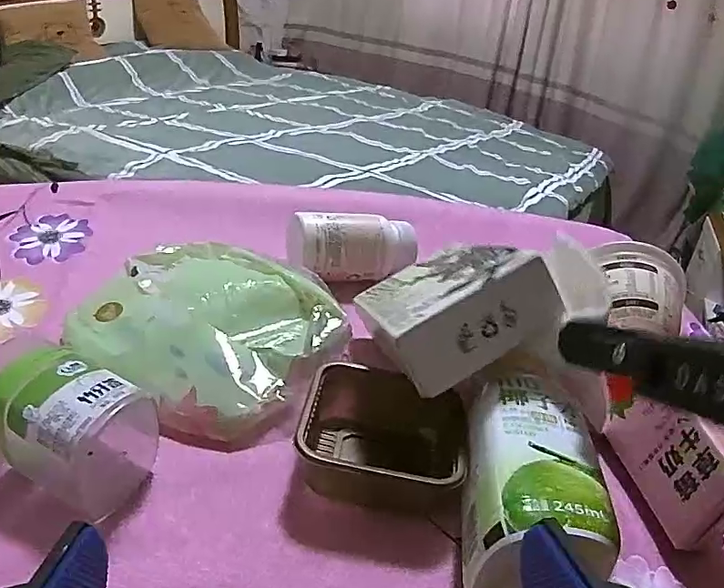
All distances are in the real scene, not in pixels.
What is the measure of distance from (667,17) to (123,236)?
303.7 centimetres

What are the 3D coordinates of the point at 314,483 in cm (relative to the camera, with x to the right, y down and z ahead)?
(-1.9, 7.9, 22.5)

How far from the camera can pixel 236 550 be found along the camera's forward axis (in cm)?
19.2

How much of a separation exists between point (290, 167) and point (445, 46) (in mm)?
2245

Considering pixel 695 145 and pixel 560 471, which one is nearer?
pixel 560 471

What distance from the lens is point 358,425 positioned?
263 millimetres

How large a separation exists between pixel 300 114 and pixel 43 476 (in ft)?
5.60

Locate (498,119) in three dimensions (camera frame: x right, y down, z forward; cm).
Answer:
(57.5, -73.8, 223.0)

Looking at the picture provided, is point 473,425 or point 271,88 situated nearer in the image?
point 473,425

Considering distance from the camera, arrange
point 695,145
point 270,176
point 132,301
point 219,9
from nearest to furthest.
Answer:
point 132,301 → point 270,176 → point 695,145 → point 219,9

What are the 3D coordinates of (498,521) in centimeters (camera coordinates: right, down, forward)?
(4.6, 7.2, 16.8)

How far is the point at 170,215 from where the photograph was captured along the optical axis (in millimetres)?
419

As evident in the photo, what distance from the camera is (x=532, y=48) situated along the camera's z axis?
2789 mm

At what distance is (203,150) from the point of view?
1.23 m

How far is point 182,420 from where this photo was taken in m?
0.24

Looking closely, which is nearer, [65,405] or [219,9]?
[65,405]

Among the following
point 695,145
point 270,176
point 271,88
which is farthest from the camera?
point 695,145

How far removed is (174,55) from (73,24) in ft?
1.54

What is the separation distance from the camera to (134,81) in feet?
6.18

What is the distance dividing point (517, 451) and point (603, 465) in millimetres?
109

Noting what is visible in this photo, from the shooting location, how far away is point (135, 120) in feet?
4.76

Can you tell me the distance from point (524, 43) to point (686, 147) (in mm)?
1017

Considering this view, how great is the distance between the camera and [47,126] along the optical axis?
1328 mm
